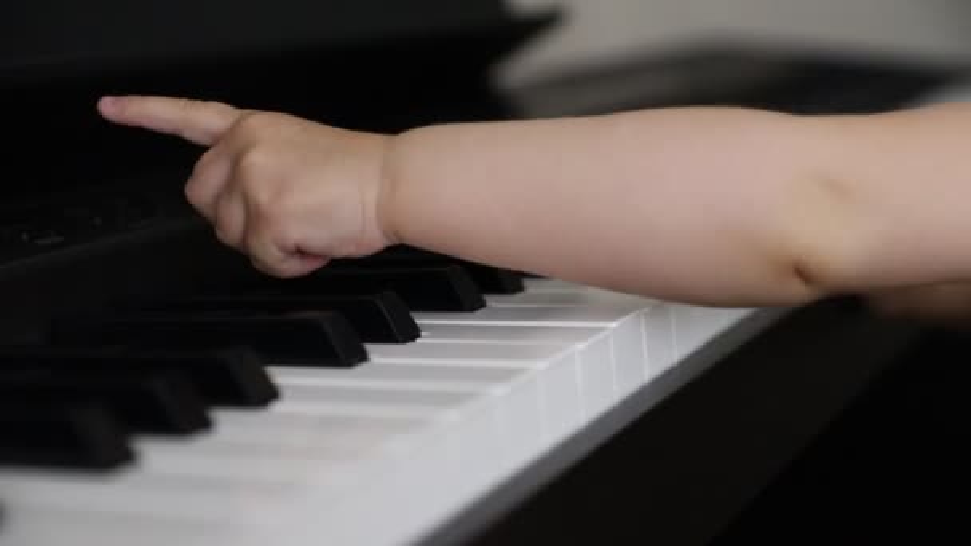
farther object (the point at (181, 435) | the point at (610, 371)) - The point at (610, 371)
the black key at pixel (227, 332) distance from viewpoint - 0.59 meters
direct distance the black key at pixel (227, 332)–the point at (176, 438) - 0.08 meters
distance from the point at (610, 371) to the point at (275, 211) - 0.11 meters
depth of the point at (176, 438) - 0.50 meters
estimated depth of the point at (275, 211) - 0.60 meters
